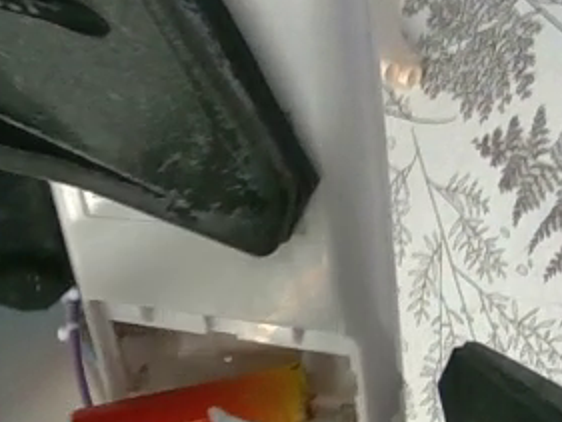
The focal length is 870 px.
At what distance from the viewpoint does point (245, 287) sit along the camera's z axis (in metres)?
0.132

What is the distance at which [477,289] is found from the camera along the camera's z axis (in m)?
0.371

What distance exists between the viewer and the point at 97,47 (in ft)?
0.360

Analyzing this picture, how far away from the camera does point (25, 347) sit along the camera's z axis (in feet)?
2.083

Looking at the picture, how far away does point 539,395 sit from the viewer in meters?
0.114

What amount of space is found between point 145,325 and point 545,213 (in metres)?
0.240

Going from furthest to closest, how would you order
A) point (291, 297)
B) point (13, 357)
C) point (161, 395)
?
point (13, 357), point (161, 395), point (291, 297)

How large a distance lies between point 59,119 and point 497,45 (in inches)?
11.11

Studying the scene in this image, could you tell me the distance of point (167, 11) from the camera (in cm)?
10.4

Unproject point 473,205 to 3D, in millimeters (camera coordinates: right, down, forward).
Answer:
(80, -2, 374)

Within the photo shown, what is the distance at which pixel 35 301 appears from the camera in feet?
1.485

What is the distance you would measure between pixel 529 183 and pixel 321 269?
250 mm

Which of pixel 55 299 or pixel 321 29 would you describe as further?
pixel 55 299

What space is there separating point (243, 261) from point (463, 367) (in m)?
0.040

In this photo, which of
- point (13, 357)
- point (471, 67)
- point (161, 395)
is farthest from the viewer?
point (13, 357)

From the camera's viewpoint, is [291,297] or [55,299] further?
[55,299]

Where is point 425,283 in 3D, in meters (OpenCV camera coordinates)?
(0.063, 0.032, 0.390)

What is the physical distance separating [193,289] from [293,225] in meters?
0.027

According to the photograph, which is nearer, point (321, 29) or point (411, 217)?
point (321, 29)

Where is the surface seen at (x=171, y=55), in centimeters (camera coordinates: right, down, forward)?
(-1.4, -1.9, 10.7)

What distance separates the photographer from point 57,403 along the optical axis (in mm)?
600

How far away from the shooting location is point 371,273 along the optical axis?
127 millimetres

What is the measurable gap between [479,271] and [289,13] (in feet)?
0.918
